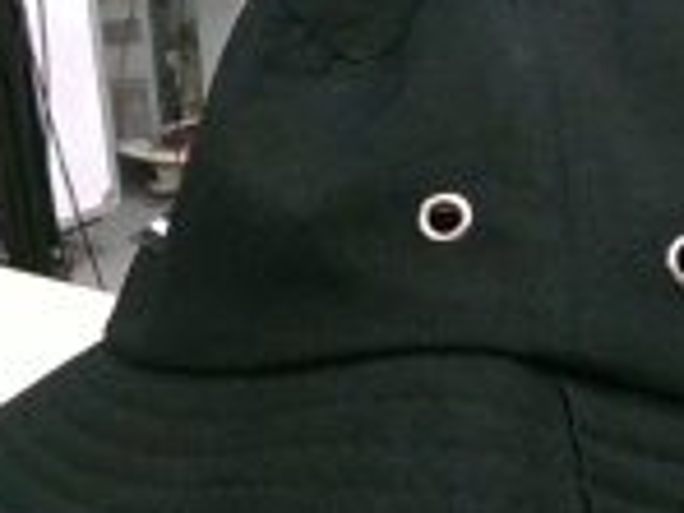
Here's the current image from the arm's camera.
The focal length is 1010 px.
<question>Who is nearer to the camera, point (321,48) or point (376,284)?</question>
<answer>Point (376,284), it seems.</answer>
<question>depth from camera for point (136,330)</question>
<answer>I'd estimate 21.7 cm.</answer>
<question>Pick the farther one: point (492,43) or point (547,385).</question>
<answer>Point (492,43) is farther.</answer>
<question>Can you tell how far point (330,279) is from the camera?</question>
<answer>That's 17.5 cm.</answer>
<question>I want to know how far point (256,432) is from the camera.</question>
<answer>I'd say 16.8 cm.</answer>
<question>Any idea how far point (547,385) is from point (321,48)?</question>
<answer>~8.9 cm</answer>
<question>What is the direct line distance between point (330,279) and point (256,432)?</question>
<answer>It comes to 2.9 cm.</answer>
